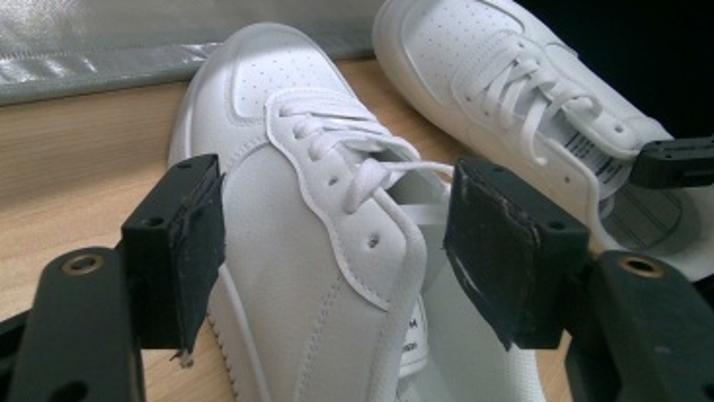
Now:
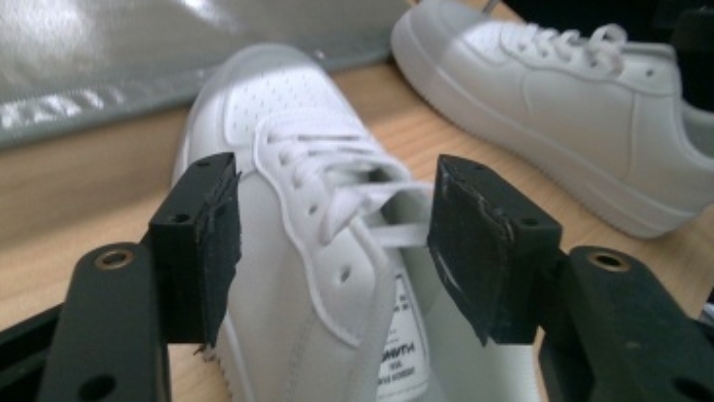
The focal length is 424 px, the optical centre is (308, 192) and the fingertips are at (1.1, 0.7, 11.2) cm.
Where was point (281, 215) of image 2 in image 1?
[299, 186]
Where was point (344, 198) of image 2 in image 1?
[371, 168]
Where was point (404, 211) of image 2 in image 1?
[415, 193]
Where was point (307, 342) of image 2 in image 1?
[331, 306]
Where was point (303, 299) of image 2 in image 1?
[326, 266]
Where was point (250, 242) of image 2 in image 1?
[263, 214]
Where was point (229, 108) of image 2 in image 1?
[237, 81]
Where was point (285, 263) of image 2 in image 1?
[303, 233]
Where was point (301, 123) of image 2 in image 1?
[312, 101]
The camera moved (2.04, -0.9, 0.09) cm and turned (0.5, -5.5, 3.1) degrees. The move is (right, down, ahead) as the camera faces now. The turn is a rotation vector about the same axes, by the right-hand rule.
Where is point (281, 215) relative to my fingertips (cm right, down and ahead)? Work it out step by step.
Match in image 1: (299, 186)
Lens distortion: small
Without the rotation = (299, 186) rotated by (-0.5, 5.5, -3.1) degrees = (340, 189)
Parallax in x = 340 − 281 = 59 px
Pixels from centre = 340 − 308 = 32 px
Depth = (focal length × move right − pixels from centre × move ahead) ÷ parallax = (424 × 2.04 − 32 × 0.09) ÷ 59 = (864.96 − 2.88) ÷ 59 = 862.08 ÷ 59 = 14.6 cm
Right of the camera = (x − centre x) × depth ÷ focal length = (281 − 308) × 14.6 ÷ 424 = -0.9 cm
Down from the camera = (y − centre y) × depth ÷ focal length = (215 − 192) × 14.6 ÷ 424 = 0.8 cm
Offset = (right, down, depth) − fingertips = (-0.9, 0.8, 14.6) − (1.1, 0.7, 11.2) = (-2.0, 0.1, 3.4) cm
Would closing now pinch that exact spot? no
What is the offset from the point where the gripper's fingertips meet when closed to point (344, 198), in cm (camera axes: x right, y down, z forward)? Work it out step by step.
Match in image 1: (371, 168)
Lens distortion: small
Without the rotation = (371, 168) rotated by (-0.5, 5.5, -3.1) degrees = (412, 167)
Parallax in x = 412 − 344 = 68 px
Pixels from centre = 412 − 308 = 104 px
Depth = (focal length × move right − pixels from centre × move ahead) ÷ parallax = (424 × 2.04 − 104 × 0.09) ÷ 68 = (864.96 − 9.36) ÷ 68 = 855.6 ÷ 68 = 12.6 cm
Right of the camera = (x − centre x) × depth ÷ focal length = (344 − 308) × 12.6 ÷ 424 = 1.1 cm
Down from the camera = (y − centre y) × depth ÷ focal length = (198 − 192) × 12.6 ÷ 424 = 0.2 cm
Offset = (right, down, depth) − fingertips = (1.1, 0.2, 12.6) − (1.1, 0.7, 11.2) = (0.0, -0.5, 1.4) cm
Would closing now pinch that exact spot? maybe
